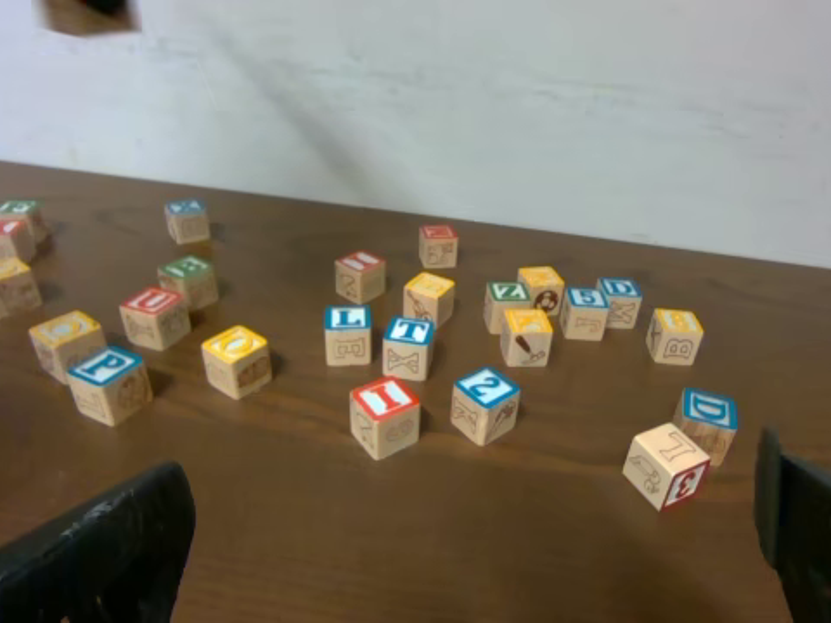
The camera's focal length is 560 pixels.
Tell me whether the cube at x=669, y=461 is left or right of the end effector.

right

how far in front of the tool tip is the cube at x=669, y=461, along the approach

166 mm

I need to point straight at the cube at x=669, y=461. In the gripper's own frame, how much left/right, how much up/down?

105 mm right and 126 mm down

